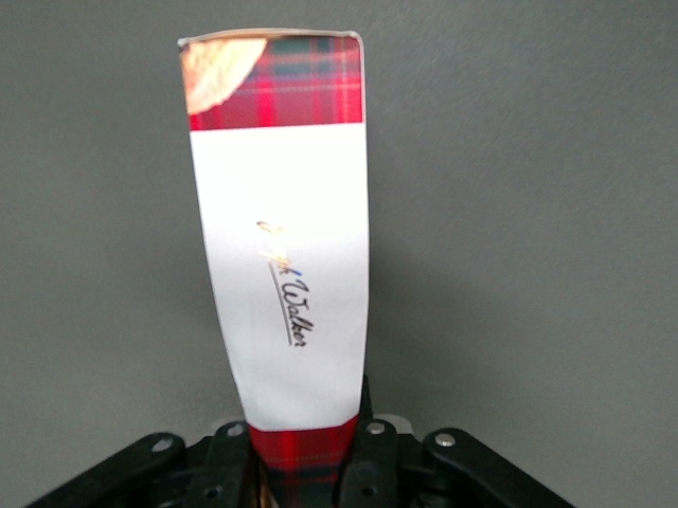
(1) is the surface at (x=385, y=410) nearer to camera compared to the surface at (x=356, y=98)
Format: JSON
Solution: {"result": false}
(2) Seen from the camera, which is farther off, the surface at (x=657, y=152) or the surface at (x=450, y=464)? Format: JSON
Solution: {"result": "surface at (x=657, y=152)"}
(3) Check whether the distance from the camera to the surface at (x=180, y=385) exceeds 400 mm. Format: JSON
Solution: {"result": false}
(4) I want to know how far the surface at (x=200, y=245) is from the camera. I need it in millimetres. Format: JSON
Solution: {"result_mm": 189}
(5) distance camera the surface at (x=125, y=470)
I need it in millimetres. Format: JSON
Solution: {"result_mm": 99}
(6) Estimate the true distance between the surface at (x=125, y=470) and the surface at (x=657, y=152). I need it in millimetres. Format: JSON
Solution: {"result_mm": 215}
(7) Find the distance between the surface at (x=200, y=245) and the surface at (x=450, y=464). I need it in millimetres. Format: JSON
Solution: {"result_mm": 140}
